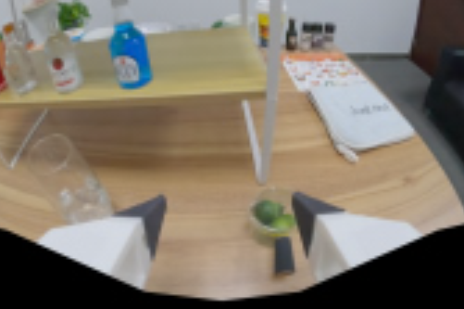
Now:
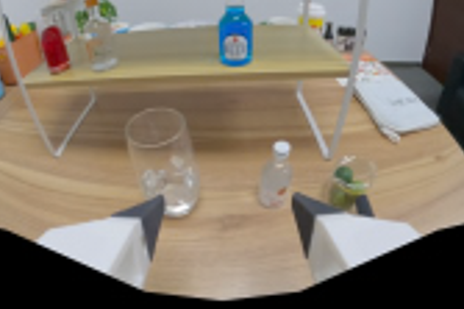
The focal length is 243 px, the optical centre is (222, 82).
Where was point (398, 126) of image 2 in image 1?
[357, 143]
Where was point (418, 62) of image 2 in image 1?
[405, 54]
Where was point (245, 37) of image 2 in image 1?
[133, 57]
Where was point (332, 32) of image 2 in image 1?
[295, 29]
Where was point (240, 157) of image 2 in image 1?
[165, 177]
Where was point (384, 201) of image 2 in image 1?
hidden
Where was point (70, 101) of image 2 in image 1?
[28, 112]
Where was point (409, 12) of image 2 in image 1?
[395, 3]
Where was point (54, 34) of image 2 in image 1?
out of view
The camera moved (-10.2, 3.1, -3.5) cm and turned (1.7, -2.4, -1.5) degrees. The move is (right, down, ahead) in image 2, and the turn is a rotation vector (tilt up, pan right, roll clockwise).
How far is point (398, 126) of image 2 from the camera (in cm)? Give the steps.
Match in image 1: (357, 143)
Lens distortion: too large to triangulate
Depth by eye: about 36.6 cm
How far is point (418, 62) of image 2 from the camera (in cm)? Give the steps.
Match in image 1: (405, 54)
Lens distortion: too large to triangulate
Depth by eye: about 220.6 cm
